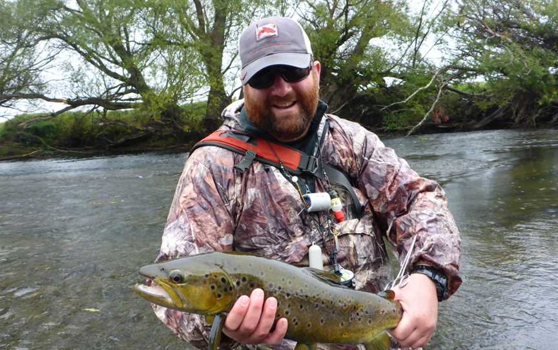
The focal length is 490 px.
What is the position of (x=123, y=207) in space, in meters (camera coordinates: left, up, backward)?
(2.94, -0.61, -9.25)

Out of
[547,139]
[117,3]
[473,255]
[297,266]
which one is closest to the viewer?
[297,266]

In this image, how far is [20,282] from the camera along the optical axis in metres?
5.37

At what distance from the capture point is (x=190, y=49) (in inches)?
885

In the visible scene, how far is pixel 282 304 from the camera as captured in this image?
205cm

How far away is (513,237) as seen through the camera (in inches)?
225

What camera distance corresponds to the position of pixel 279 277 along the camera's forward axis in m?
2.08

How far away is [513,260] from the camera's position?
196 inches

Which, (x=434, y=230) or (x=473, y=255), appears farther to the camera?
(x=473, y=255)

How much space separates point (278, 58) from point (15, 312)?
12.1ft

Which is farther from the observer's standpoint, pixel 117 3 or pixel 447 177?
pixel 117 3

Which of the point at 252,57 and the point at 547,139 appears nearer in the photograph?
the point at 252,57

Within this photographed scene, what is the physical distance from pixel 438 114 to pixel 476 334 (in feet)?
60.2

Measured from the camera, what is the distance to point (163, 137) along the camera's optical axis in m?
24.2

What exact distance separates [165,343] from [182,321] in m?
1.83

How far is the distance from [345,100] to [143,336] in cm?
2211

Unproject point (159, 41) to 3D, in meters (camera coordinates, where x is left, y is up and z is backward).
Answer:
(5.41, 6.03, -22.20)

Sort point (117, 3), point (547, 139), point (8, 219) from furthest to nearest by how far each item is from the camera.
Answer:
point (117, 3), point (547, 139), point (8, 219)

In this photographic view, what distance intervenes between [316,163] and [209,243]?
0.79 m

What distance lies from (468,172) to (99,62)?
59.7ft

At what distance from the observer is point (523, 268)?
186 inches

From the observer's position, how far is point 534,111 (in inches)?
714

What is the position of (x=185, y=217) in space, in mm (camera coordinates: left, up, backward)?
(455, -209, -2395)
